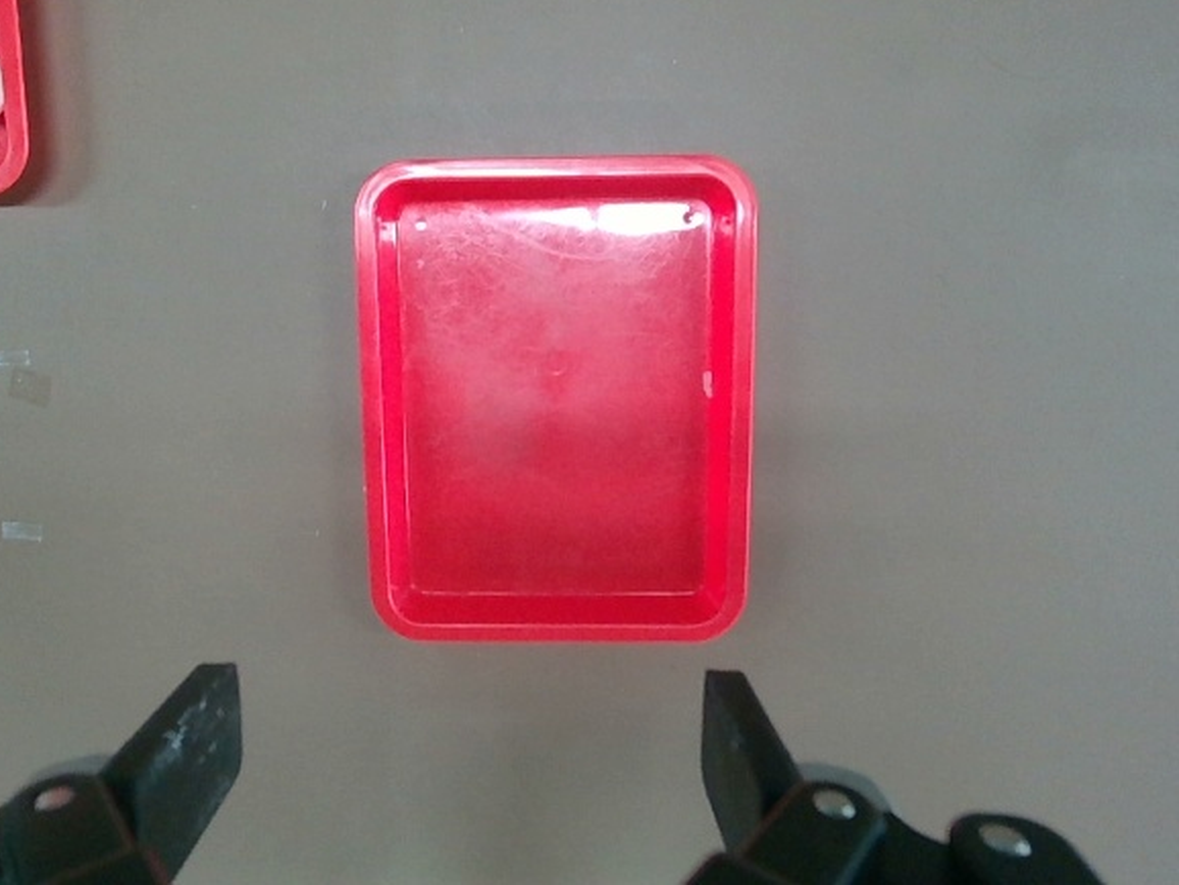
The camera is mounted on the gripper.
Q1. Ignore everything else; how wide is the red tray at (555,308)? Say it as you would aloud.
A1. Twenty-six centimetres.

